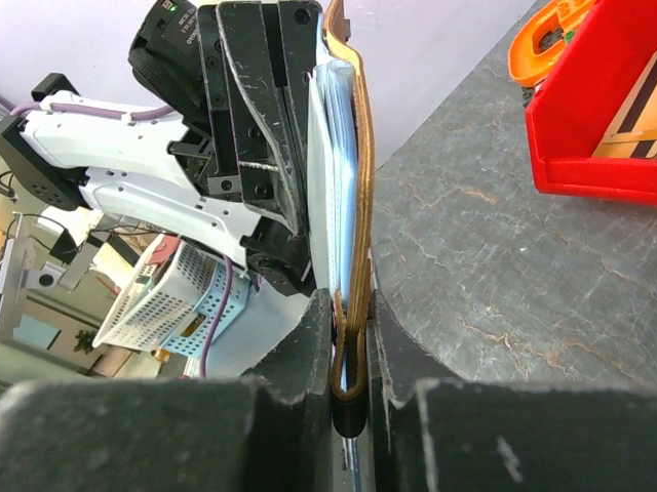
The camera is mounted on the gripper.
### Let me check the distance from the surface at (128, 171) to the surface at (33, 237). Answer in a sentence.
That's roughly 17.9 inches.

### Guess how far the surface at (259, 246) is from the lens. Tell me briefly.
19.0 inches or so.

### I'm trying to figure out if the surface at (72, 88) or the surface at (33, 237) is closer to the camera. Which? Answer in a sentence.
The nearer one is the surface at (72, 88).

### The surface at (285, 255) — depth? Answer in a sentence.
It's 19.2 inches away.

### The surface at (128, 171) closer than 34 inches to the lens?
yep

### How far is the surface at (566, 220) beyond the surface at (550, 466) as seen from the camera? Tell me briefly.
Roughly 12.5 inches farther from the camera.

